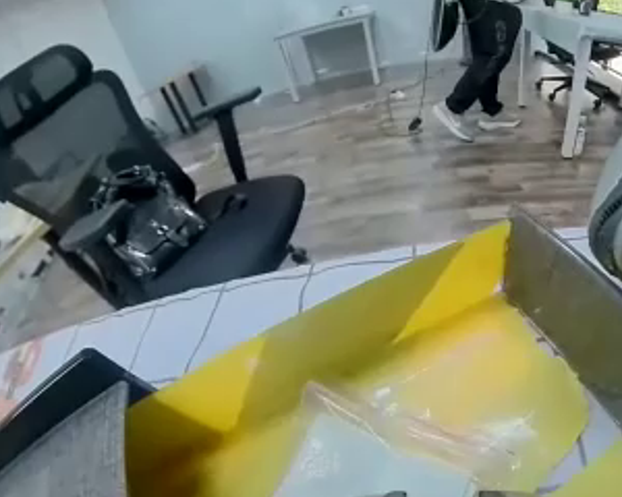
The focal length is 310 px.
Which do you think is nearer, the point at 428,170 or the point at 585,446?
the point at 585,446

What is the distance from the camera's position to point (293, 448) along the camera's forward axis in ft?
0.41

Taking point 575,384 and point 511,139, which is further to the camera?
point 511,139

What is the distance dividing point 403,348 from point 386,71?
4.38 metres

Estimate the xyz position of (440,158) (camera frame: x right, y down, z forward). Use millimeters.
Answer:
(723, -570, 1803)

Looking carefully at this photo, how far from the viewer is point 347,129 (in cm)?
257.9

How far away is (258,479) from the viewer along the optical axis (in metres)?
0.12

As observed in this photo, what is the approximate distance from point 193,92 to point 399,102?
8.976ft

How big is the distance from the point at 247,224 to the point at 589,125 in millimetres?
2379

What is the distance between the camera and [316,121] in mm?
2970

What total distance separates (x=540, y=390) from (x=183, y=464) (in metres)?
0.17

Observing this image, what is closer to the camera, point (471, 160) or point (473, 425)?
point (473, 425)

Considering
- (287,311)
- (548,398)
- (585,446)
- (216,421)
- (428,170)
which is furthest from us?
(428,170)

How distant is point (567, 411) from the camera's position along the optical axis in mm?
84

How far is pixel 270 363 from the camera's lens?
12.7 cm

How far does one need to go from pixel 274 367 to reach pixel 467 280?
0.09 meters

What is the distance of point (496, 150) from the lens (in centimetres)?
171.9

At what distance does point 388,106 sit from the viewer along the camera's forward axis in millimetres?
2754

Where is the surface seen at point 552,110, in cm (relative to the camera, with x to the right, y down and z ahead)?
(172.1, -122.7, 198.7)

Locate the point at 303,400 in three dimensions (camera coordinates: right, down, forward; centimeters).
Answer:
(-0.7, 6.7, 13.5)

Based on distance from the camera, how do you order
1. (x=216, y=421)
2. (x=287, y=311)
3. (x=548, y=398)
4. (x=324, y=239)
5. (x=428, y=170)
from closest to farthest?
1. (x=548, y=398)
2. (x=216, y=421)
3. (x=287, y=311)
4. (x=324, y=239)
5. (x=428, y=170)

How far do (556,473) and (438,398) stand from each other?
0.06 meters

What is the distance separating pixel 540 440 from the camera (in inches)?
3.21
